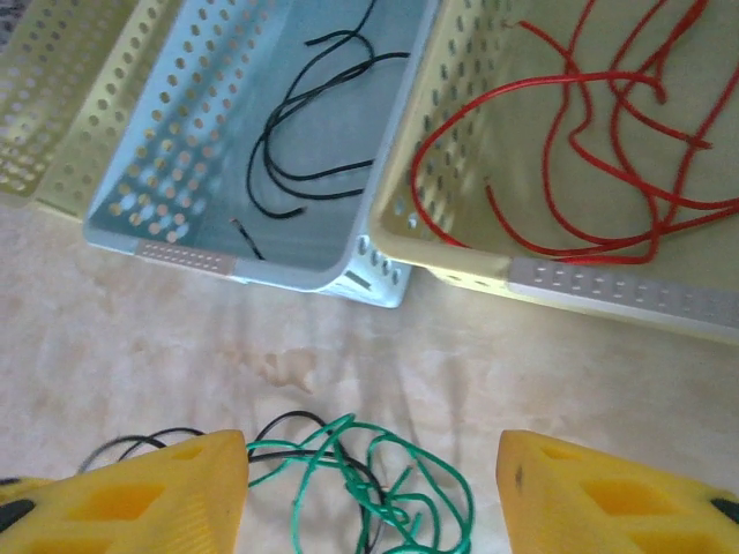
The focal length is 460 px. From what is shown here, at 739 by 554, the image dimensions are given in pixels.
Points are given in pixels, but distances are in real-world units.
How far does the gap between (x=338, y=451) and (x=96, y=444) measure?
21.4 cm

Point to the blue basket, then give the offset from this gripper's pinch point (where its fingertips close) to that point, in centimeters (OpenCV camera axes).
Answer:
(185, 256), offset (-9.8, -4.9, 14.7)

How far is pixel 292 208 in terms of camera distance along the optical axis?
13.02 inches

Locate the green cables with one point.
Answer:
[381,491]

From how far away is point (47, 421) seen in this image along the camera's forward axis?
1.233 feet

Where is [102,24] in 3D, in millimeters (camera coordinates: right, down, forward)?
(-307, -296, 516)

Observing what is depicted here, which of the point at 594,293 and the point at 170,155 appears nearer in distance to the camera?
the point at 594,293

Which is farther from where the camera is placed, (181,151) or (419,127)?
(181,151)

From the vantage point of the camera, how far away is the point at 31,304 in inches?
17.41

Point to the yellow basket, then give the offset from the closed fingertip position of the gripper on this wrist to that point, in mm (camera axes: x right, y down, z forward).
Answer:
(624, 283), offset (82, -35, 54)

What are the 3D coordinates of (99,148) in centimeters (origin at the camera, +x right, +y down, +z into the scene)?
(-21.9, -10.8, 36.5)

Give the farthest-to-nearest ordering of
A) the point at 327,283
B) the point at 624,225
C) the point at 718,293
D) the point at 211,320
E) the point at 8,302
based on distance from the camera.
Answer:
the point at 8,302 → the point at 211,320 → the point at 624,225 → the point at 327,283 → the point at 718,293

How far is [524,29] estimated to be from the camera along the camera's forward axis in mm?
291

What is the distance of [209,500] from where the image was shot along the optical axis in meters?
0.072

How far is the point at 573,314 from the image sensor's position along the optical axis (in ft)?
0.753

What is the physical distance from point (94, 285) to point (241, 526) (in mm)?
264

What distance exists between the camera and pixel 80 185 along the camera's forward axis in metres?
0.358

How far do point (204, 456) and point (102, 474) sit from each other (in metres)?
0.015

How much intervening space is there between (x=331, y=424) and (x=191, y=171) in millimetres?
224

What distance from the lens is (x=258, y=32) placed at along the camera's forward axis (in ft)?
1.265
